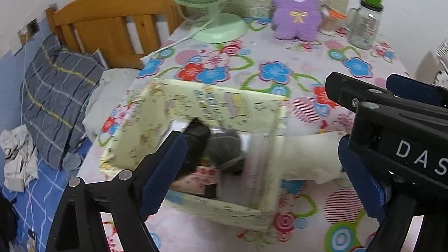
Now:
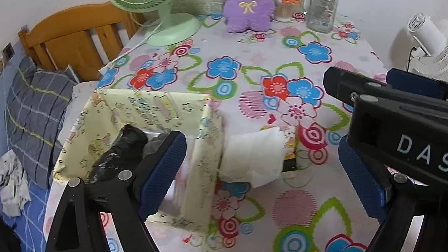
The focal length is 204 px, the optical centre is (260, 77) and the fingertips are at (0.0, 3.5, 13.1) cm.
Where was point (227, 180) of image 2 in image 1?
[286, 177]
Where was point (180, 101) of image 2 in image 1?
[253, 100]
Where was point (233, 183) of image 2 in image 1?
[290, 181]
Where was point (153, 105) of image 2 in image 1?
[222, 101]
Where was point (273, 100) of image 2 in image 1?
[324, 107]
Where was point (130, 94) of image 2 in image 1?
[196, 88]
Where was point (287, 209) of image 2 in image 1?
[337, 207]
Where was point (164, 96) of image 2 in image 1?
[238, 93]
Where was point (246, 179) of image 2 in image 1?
[309, 177]
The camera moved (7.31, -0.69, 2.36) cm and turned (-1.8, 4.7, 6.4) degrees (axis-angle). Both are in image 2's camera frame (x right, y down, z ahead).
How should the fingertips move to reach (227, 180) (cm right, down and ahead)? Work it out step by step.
Match in image 1: (286, 177)
Lens distortion: too large to triangulate
Depth by eye ≈ 23.8 cm
Right of the camera ≈ -4.4 cm
Down from the camera ≈ 13.4 cm
Offset = (right, down, depth) − fingertips = (-4.4, 13.4, 23.8) − (0.0, 3.5, 13.1) = (-4.4, 9.9, 10.7) cm
Would closing now pinch that exact spot? no
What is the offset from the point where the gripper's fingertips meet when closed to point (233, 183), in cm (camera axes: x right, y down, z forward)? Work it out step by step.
Match in image 1: (290, 181)
Lens distortion: too large to triangulate
Depth by eye ≈ 24.7 cm
Right of the camera ≈ -3.7 cm
Down from the camera ≈ 14.4 cm
Offset = (right, down, depth) − fingertips = (-3.7, 14.4, 24.7) − (0.0, 3.5, 13.1) = (-3.7, 10.9, 11.6) cm
Would closing now pinch that exact spot? no
